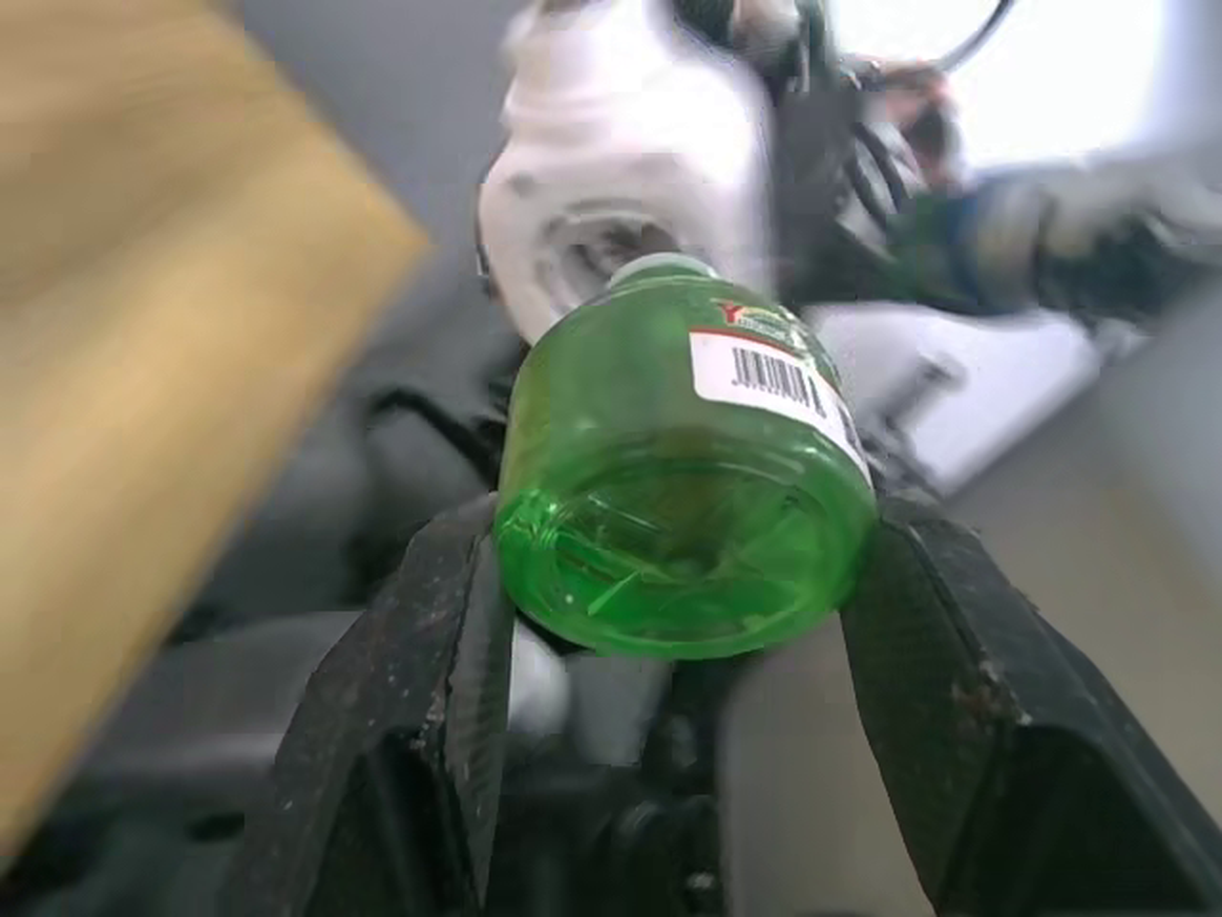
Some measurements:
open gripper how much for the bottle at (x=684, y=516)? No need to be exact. 4 cm.
